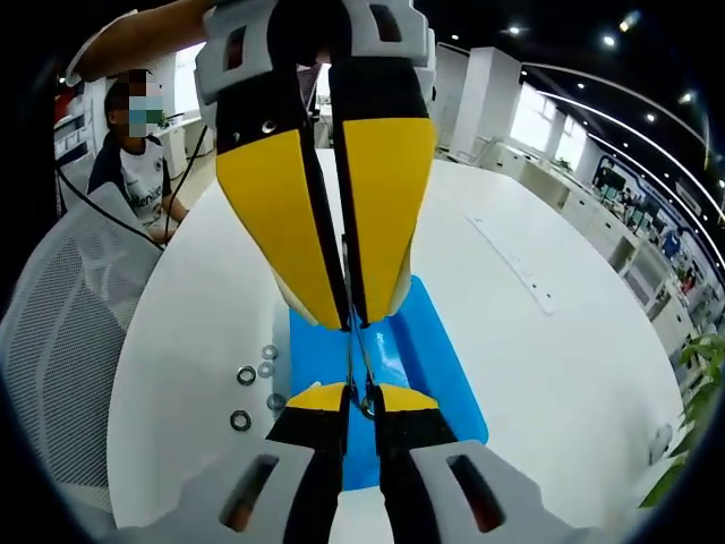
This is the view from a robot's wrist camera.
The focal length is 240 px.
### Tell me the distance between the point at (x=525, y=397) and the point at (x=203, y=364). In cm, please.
Best guess: 32.7 cm.

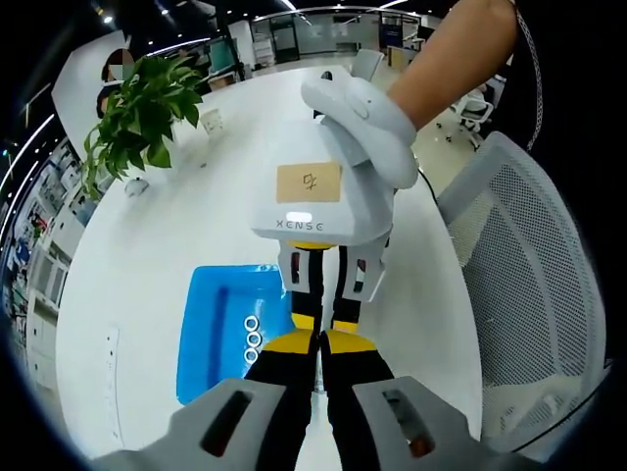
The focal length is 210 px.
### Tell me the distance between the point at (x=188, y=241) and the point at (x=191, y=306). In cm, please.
Best guess: 16.0 cm.

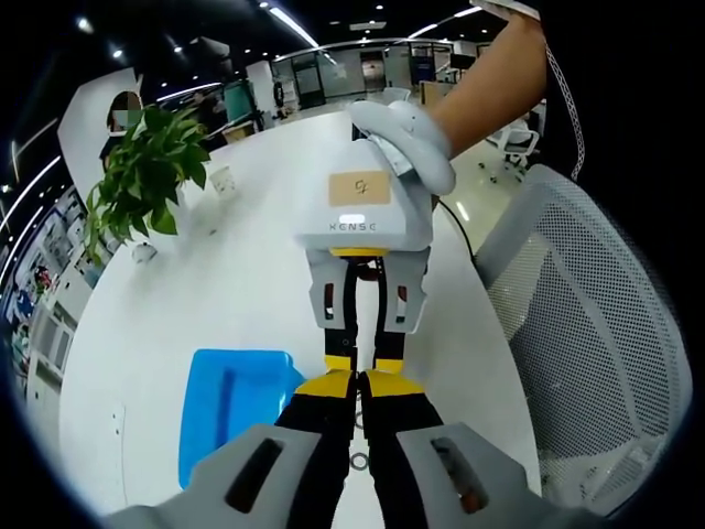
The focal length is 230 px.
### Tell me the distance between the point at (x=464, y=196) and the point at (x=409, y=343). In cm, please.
Best guess: 177.1 cm.

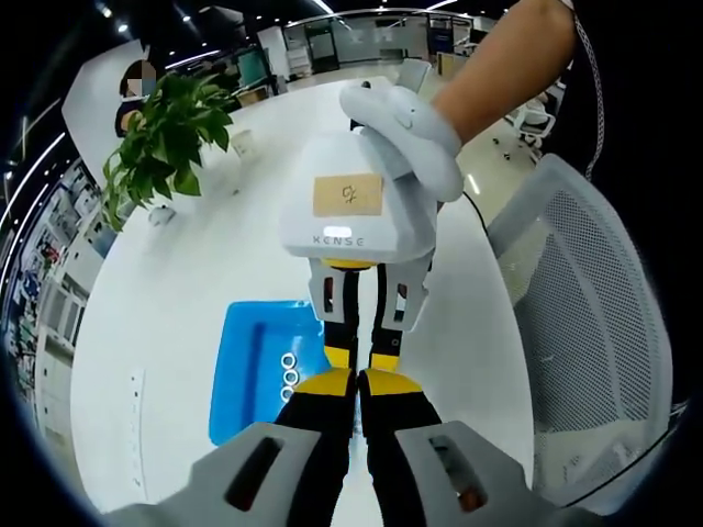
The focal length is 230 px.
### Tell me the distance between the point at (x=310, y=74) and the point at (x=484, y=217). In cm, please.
Best guess: 594.9 cm.

